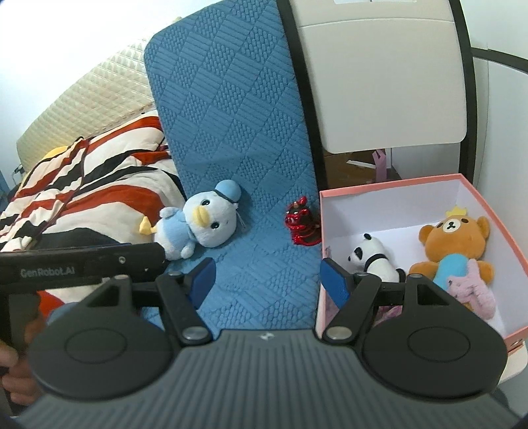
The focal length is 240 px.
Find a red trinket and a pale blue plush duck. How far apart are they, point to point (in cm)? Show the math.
Red trinket: pixel (305, 228), depth ≈ 49.0 cm
Pale blue plush duck: pixel (206, 221), depth ≈ 52.1 cm
Offset across the image ≈ 21.2 cm
Depth offset = 52.1 − 49.0 = 3.1 cm
Total distance = √(offset across the image² + depth offset²) = √(21.2² + 3.1²) = 21.4 cm
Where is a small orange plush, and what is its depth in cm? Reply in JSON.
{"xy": [457, 240], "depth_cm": 29.8}
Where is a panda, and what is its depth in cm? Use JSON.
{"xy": [369, 255], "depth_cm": 37.0}
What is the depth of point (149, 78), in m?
0.484
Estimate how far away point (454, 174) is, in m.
0.376
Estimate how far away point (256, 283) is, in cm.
45.5
